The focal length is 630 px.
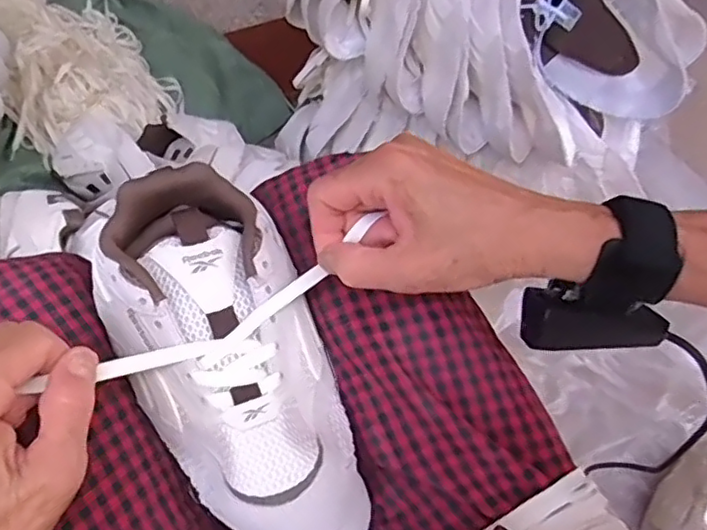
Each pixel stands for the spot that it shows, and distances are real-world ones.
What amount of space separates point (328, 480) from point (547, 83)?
0.626m

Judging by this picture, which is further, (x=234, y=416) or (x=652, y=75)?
(x=652, y=75)

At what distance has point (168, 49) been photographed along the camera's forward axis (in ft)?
3.401

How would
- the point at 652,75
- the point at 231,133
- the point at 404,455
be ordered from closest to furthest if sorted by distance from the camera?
the point at 404,455
the point at 652,75
the point at 231,133

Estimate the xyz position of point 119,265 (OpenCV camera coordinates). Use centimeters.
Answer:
(-12.5, 0.0, 32.2)

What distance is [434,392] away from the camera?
361 millimetres

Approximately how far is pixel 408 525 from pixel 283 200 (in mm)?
207

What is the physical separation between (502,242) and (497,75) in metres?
0.393

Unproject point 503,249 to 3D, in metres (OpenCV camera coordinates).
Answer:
(0.069, -0.007, 0.307)

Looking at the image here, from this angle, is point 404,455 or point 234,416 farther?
point 404,455

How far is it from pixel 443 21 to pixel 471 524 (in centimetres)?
49.4

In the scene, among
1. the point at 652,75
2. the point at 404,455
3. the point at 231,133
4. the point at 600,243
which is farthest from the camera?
the point at 231,133

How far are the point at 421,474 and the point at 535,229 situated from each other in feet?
0.483

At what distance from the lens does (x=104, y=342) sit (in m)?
0.349

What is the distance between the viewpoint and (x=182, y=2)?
3.832 ft

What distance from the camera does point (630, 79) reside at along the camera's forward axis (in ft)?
2.482

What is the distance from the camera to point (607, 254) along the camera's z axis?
31.0 cm

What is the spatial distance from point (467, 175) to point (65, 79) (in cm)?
78.8

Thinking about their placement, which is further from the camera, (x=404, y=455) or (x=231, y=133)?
(x=231, y=133)

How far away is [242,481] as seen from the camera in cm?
31.6

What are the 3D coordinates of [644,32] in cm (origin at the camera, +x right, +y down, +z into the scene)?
(30.8, -25.0, 71.1)

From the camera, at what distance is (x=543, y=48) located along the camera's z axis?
78.9 cm

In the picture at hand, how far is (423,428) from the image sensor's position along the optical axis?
14.04 inches
